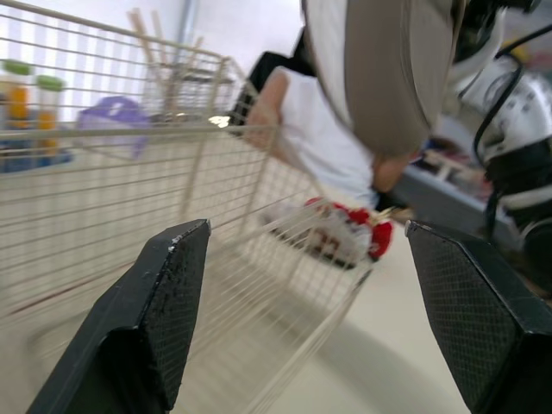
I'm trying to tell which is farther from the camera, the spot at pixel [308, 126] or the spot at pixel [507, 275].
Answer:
the spot at pixel [308, 126]
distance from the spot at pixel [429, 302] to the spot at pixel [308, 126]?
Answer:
38.8 inches
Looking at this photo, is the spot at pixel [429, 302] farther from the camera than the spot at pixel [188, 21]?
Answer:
no
